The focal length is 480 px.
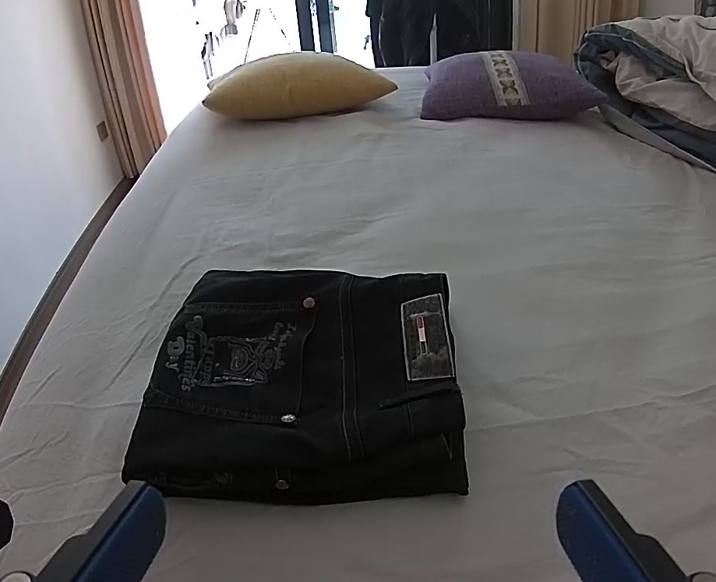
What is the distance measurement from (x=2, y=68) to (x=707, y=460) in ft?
7.238

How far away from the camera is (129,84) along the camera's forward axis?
2.301 metres

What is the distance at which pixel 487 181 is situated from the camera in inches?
28.84

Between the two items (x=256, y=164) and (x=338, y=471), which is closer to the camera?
(x=338, y=471)

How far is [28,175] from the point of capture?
156.3 centimetres

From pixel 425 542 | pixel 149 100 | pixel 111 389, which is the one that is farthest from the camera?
pixel 149 100

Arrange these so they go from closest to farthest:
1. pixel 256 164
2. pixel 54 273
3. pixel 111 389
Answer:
pixel 111 389 < pixel 256 164 < pixel 54 273

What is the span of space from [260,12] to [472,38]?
173.9 centimetres

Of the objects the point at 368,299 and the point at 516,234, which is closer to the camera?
the point at 368,299

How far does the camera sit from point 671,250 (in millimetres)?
577

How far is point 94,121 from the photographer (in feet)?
7.170

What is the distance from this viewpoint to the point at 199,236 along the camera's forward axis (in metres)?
0.641

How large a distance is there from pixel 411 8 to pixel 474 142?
1.487m

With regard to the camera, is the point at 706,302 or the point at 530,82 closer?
the point at 706,302

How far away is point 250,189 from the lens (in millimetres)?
747

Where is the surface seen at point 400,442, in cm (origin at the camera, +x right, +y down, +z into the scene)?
(3.0, 10.5, 32.0)

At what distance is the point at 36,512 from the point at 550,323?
0.518 metres

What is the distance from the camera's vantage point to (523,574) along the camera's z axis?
10.36 inches

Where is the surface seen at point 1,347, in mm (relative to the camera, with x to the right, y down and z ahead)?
(-1228, 162, 1311)

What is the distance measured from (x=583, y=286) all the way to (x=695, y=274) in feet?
0.642

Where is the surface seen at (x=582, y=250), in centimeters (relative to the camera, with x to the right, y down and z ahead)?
(29.1, -5.8, 57.4)

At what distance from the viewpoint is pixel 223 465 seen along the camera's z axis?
1.037ft

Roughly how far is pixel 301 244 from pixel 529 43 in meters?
2.444
